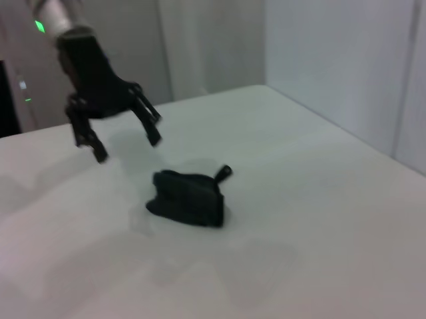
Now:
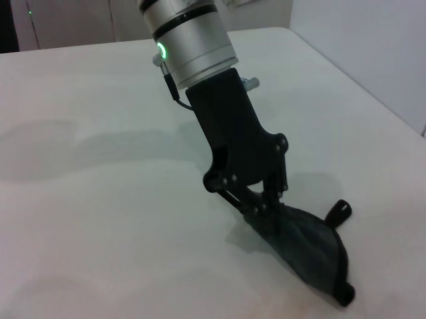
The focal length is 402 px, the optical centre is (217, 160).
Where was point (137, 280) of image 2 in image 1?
[162, 297]
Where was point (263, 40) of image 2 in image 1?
[243, 95]
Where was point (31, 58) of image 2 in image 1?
[44, 133]
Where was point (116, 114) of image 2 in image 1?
[124, 169]
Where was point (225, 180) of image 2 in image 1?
moved
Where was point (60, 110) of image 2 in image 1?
[76, 172]
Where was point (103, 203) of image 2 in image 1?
[124, 240]
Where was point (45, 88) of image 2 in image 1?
[60, 156]
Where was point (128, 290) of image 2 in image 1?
[155, 306]
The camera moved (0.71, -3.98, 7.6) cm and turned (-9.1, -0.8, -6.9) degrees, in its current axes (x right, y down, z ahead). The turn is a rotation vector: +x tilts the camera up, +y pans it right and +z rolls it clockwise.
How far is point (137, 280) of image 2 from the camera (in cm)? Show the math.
Same point in image 1: (162, 297)
Lens distortion: small
Corrected for the turn = (162, 297) rotated by (9.1, 0.8, 6.9) degrees = (158, 222)
Shift in y = 222 − 280 = -58 px
Pixels from centre = 222 − 160 = 62 px
Depth = (focal length × move down − pixels from centre × move ahead) / shift = (402 × (-3.98) − 62 × 7.6) / (-58) = (-1599.96 − 471.2) / (-58) = -2071.16 / (-58) = 35.7 cm
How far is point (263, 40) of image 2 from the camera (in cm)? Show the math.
Same point in image 1: (243, 95)
Lens distortion: small
Corrected for the turn = (243, 95) rotated by (9.1, 0.8, 6.9) degrees = (262, 31)
Shift in y = 31 − 40 = -9 px, too small to triangulate
Depth by eye ≈ 77.1 cm
